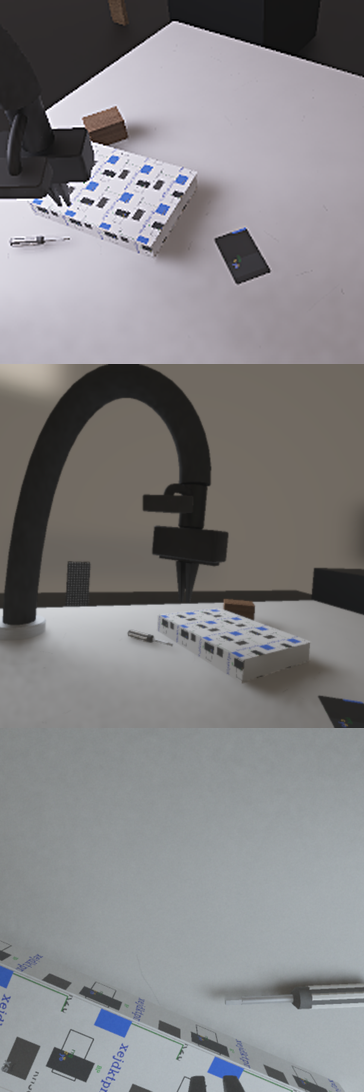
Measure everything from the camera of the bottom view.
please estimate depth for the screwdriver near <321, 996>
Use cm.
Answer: Approximately 21.9 centimetres.
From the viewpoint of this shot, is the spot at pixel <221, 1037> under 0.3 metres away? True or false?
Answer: True.
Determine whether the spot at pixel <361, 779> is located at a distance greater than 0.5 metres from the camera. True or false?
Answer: False.
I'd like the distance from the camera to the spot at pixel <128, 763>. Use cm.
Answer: Approximately 21.3 centimetres.
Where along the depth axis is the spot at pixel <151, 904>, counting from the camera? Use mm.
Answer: Approximately 224 millimetres.
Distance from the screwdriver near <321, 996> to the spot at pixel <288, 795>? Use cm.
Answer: Approximately 12.0 centimetres.
